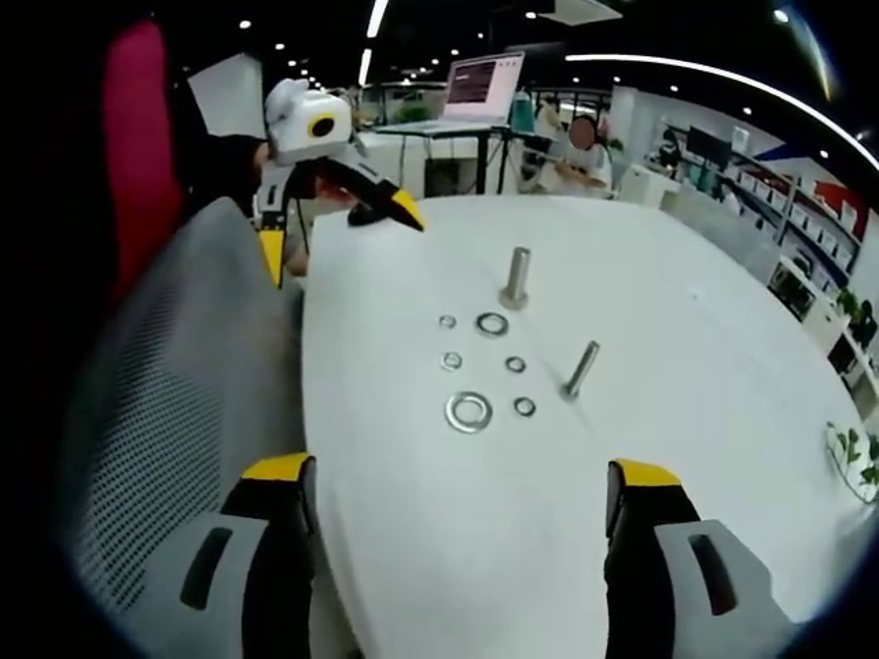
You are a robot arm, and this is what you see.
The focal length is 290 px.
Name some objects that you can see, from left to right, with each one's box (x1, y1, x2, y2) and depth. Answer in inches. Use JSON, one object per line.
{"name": "green potted plant", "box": [394, 104, 430, 124], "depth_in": 112.2}
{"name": "metal washer", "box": [441, 351, 463, 371], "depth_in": 10.3}
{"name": "metal washer", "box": [445, 391, 493, 434], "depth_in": 8.4}
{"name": "metal bolt", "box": [499, 247, 530, 310], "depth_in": 12.3}
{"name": "metal washer", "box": [505, 356, 526, 373], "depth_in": 10.3}
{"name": "metal washer", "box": [514, 397, 536, 419], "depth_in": 8.9}
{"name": "metal bolt", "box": [562, 340, 600, 400], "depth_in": 9.0}

